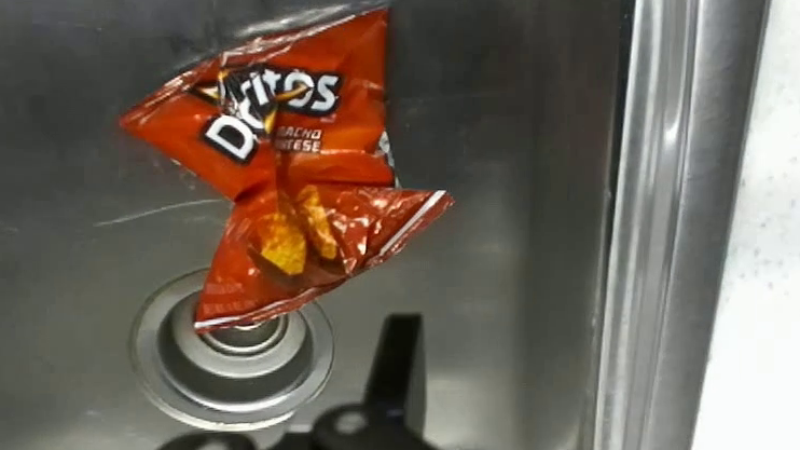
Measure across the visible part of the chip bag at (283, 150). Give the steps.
Real size ≈ 12.2 cm
Edges: (244, 42), (334, 287)
Size in pixels = √((334 − 244)² + (287 − 42)²) = 261 px
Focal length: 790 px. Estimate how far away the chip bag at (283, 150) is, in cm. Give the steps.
Distance = focal length × real size ÷ size in pixels = 790 × 12.2 ÷ 261 = 36.9 cm
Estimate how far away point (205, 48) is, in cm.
37.6
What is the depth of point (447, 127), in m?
0.42
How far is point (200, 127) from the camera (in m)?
0.36
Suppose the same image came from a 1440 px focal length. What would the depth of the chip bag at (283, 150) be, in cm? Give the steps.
Distance = focal length × real size ÷ size in pixels = 1440 × 12.2 ÷ 261 = 67.3 cm
